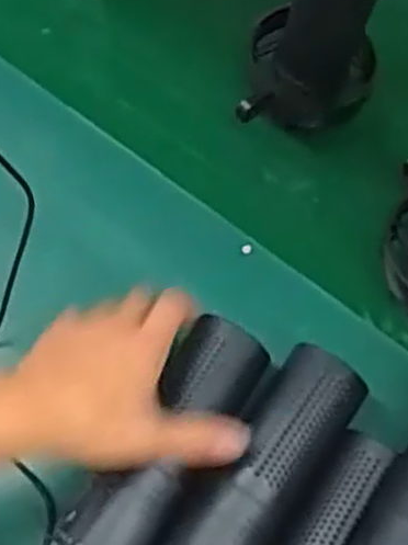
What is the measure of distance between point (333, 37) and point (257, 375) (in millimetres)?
255

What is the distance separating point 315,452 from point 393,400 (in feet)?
0.290

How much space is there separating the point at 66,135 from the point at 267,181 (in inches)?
7.18

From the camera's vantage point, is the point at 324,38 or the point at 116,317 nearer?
the point at 116,317

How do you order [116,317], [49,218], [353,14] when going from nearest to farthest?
[116,317], [353,14], [49,218]

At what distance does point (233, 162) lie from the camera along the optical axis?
732mm

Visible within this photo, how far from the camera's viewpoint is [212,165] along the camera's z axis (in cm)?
73.8

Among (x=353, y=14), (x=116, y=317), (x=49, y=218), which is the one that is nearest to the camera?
(x=116, y=317)

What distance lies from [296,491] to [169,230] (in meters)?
0.217

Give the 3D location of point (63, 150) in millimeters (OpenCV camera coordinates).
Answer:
(-109, -95, 652)

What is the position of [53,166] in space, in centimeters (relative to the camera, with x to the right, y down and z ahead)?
(-11.7, -8.3, 65.1)

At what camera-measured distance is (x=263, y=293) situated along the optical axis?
2.000 feet

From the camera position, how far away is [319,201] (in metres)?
0.705

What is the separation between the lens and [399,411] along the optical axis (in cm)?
57.3

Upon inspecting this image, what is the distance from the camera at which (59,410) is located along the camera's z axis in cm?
44.4

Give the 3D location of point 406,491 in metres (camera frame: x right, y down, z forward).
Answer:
(0.108, 0.116, 0.462)

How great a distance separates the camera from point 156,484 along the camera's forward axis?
1.666 feet

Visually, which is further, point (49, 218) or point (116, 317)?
point (49, 218)

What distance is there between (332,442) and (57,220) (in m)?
0.269

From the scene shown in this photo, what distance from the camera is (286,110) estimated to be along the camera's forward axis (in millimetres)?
611

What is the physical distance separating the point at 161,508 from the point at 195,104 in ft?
1.185

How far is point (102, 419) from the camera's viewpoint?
453 mm
